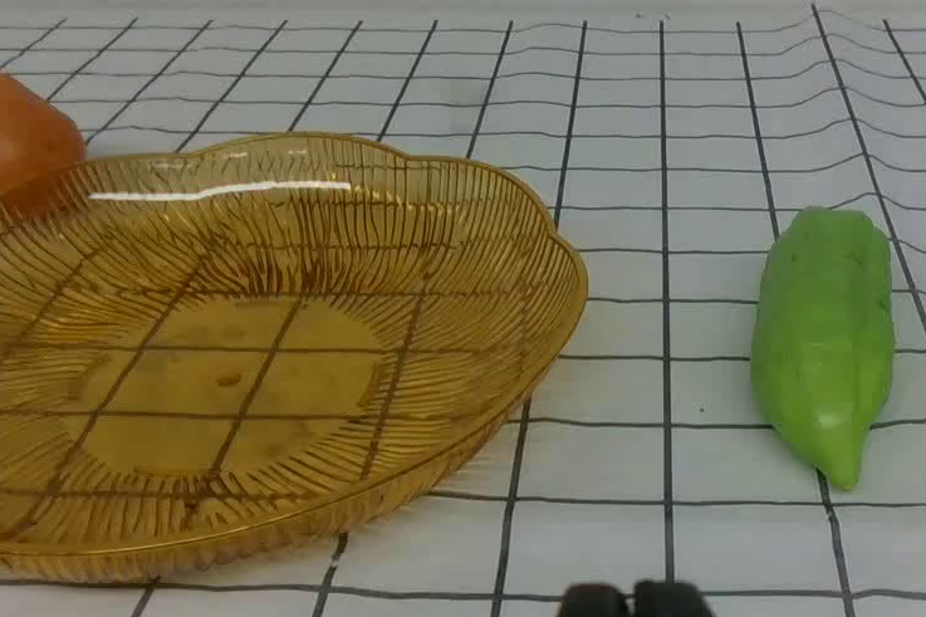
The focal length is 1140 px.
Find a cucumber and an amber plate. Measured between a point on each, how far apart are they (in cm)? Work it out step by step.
Cucumber: pixel (824, 312), depth ≈ 35.9 cm
Amber plate: pixel (148, 375), depth ≈ 40.4 cm
Gap across the image ≈ 23.1 cm
Depth gap = 40.4 - 35.9 = 4.5 cm
Straight-line distance = √(gap across the image² + depth gap²) = √(23.1² + 4.5²) = 23.5 cm
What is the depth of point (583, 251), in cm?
47.6
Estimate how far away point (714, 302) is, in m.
0.440
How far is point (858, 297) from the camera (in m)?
0.367
